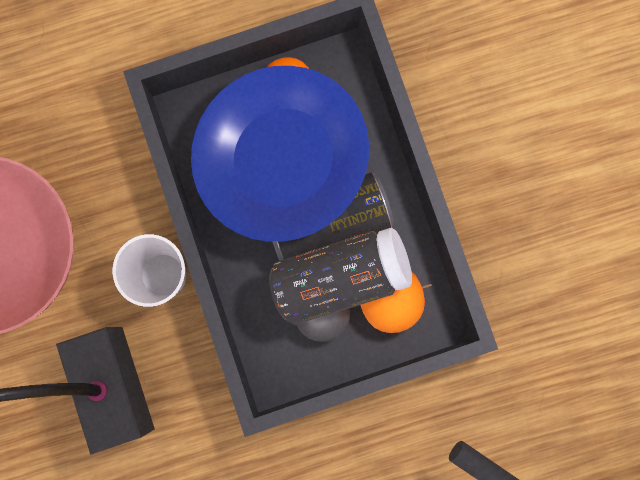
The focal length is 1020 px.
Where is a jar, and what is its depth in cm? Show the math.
Position in the image: (340, 276)
Edges: (273, 298), (406, 254)
Span in pixels = √((406 − 273)² + (298 − 254)²) = 140 px
Physical span ≈ 13.3 cm
Depth = focal length × physical span / span in pixels = 1020 × 13.3 / 140 = 96.9 cm
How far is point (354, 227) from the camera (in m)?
1.01
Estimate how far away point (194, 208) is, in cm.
107.2
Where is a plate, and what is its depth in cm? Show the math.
Position in the image: (280, 153)
Edges: (191, 153), (368, 153)
Span in pixels = 368 − 191 = 177 px
Physical span ≈ 17.7 cm
Depth = focal length × physical span / span in pixels = 1020 × 17.7 / 177 = 102.0 cm
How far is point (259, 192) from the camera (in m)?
1.01
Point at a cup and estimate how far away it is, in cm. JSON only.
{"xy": [149, 270], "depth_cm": 106.6}
